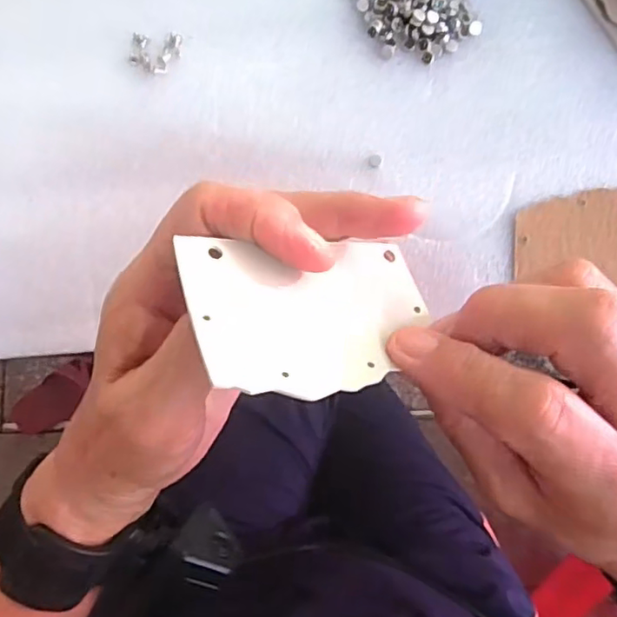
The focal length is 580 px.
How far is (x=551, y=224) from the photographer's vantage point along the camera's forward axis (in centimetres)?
28.6

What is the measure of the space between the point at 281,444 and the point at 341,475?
0.200 feet

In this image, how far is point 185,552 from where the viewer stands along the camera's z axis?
24.2 cm

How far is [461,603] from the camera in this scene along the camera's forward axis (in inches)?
15.42

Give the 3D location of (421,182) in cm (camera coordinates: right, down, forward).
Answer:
(5.6, -6.2, 29.0)

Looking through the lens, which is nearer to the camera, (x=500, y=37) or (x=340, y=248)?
(x=340, y=248)

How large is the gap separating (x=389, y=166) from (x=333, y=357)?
151mm

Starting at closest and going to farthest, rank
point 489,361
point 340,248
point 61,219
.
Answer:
point 489,361 → point 340,248 → point 61,219

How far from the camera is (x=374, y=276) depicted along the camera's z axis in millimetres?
202

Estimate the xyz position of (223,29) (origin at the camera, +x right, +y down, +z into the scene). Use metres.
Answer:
(-0.044, -0.146, 0.304)

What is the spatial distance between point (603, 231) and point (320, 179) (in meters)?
0.141

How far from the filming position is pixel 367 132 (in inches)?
11.60

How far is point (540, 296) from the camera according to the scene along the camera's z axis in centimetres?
16.2

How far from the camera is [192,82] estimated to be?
0.299 metres

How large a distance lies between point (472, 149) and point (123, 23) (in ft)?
0.626

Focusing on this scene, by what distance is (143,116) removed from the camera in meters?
0.297

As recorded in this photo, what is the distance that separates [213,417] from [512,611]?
12.06 inches

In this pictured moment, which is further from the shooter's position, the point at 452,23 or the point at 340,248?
the point at 452,23

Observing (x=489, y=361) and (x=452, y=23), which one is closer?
(x=489, y=361)

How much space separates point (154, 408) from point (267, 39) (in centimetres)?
21.3

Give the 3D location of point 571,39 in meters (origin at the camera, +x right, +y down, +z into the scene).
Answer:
(0.134, -0.137, 0.298)

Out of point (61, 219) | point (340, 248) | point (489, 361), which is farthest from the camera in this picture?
point (61, 219)

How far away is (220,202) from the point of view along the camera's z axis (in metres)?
0.178
